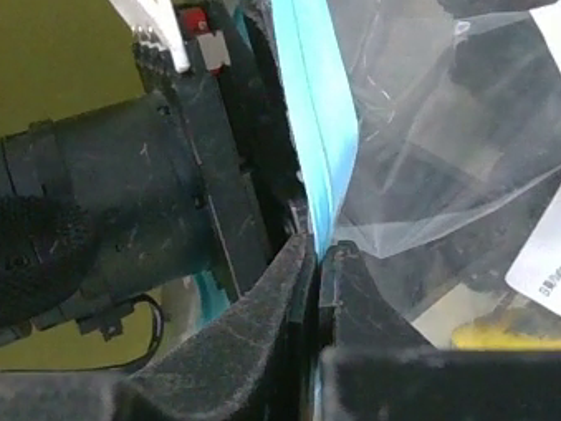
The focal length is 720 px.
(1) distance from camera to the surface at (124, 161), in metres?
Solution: 0.200 m or so.
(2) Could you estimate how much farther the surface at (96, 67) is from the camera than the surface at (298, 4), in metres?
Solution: About 0.165 m.
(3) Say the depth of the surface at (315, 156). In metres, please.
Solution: 0.141 m or so.
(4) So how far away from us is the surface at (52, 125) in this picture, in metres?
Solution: 0.209 m.
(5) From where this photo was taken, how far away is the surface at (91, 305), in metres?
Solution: I'd estimate 0.208 m.
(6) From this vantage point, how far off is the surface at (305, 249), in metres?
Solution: Roughly 0.139 m from the viewpoint.
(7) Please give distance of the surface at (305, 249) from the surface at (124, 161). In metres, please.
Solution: Just about 0.080 m.
